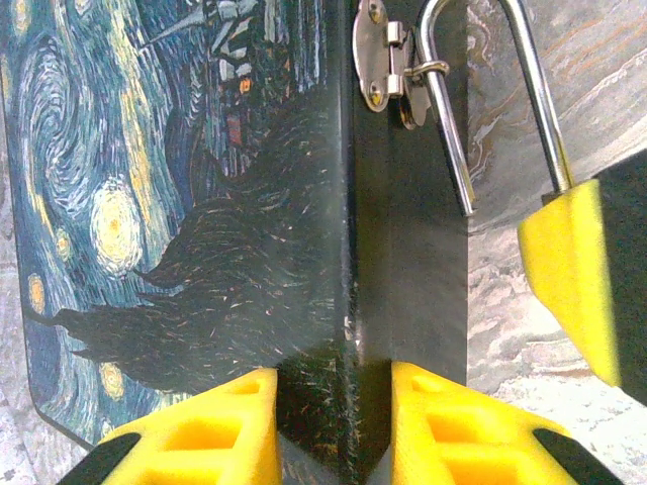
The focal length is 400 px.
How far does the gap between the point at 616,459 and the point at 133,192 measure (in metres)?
0.173

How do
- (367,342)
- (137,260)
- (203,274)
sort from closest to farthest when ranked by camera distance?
1. (367,342)
2. (203,274)
3. (137,260)

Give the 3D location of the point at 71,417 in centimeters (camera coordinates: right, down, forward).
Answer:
(-10.9, 7.6, 17.1)

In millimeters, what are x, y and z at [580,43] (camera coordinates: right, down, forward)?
(80, -61, 121)

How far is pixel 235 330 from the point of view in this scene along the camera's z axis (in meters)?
0.098

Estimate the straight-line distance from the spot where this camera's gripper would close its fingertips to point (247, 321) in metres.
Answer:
0.025

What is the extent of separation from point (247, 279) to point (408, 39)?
6.6 cm

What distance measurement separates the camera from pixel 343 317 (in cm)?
7.7

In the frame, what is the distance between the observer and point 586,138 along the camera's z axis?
0.122 m

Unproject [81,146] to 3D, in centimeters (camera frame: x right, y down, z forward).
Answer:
(-8.7, -3.5, 14.3)

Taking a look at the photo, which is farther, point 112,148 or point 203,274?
point 112,148

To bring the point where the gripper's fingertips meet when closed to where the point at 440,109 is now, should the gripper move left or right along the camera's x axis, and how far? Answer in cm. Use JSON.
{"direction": "right", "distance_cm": 2.5}

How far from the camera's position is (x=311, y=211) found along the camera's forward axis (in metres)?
0.081

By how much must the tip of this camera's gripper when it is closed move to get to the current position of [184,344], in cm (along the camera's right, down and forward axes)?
(-4.1, -0.6, 2.0)

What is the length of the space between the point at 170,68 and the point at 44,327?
0.145 m

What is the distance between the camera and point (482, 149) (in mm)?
140

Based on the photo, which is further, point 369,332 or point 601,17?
point 601,17

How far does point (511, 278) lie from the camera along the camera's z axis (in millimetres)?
137

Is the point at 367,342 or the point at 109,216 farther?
the point at 109,216

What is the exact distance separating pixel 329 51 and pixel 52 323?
175mm

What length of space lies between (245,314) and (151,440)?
0.037 m

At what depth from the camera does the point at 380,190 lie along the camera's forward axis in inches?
3.29

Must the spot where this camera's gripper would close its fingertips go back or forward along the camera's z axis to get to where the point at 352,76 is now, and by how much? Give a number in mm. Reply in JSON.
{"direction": "back", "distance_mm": 20}

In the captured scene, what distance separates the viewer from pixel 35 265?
18.3 centimetres

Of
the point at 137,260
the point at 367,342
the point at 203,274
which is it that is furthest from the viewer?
the point at 137,260

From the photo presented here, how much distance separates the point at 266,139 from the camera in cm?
8.7

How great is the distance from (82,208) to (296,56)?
112 mm
